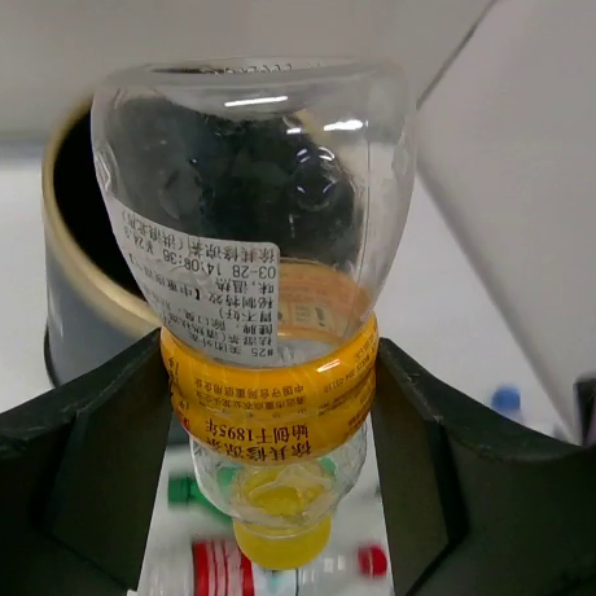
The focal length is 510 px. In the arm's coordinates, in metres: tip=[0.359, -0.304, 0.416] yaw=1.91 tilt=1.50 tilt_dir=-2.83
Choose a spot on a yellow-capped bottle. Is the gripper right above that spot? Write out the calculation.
Yellow-capped bottle: pixel (257, 175)
Where the gripper would land: (272, 346)
Gap right in the picture ≈ -0.025 m
Gap up in the picture ≈ 0.000 m
Picture right, in the arm's axes = (cos(yaw), sin(yaw)) = (cos(1.91), sin(1.91)) = (-0.333, 0.943)
Picture up, in the arm's axes = (-sin(yaw), cos(yaw)) = (-0.943, -0.333)
Move = gap right × picture right + gap up × picture up = -0.025 × (-0.333, 0.943) + 0.000 × (-0.943, -0.333) = (0.008, -0.024) m
New position = tip + move = (0.359, -0.304) + (0.008, -0.024) = (0.367, -0.328) m
Distance to move = √(0.008² + (-0.024)²) = 0.025 m
Lined up (within 0.02 m)? 0.025 ≥ 0.02, so no
